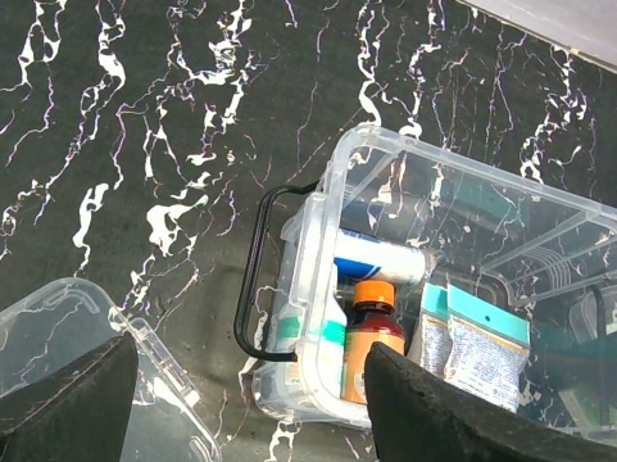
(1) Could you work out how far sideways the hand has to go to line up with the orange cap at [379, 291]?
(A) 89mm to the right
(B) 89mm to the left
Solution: (A)
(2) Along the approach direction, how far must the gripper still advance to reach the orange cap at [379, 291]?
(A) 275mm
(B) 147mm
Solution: (B)
